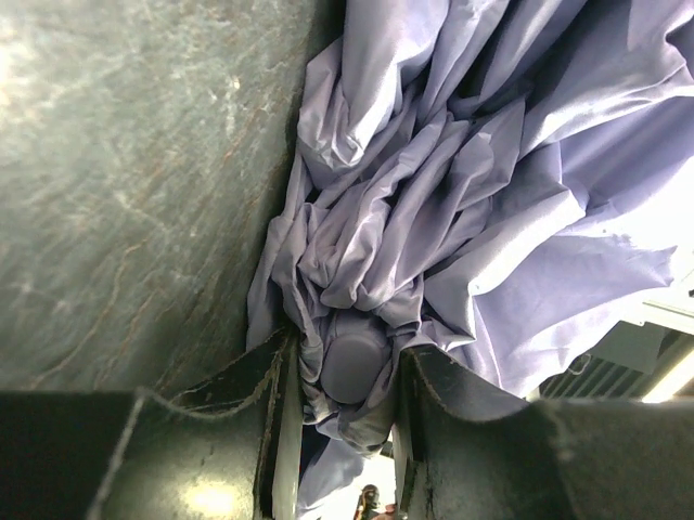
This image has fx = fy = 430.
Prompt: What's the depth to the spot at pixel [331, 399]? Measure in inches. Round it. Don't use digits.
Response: Five inches

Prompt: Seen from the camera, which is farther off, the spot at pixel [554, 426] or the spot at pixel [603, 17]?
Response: The spot at pixel [603, 17]

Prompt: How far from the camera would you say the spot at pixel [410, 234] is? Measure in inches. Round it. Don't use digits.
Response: Five inches

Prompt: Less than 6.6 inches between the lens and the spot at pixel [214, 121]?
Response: Yes

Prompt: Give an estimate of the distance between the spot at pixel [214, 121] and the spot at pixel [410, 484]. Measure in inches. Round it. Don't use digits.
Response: Three inches

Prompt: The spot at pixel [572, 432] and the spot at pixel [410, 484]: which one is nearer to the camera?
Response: The spot at pixel [572, 432]

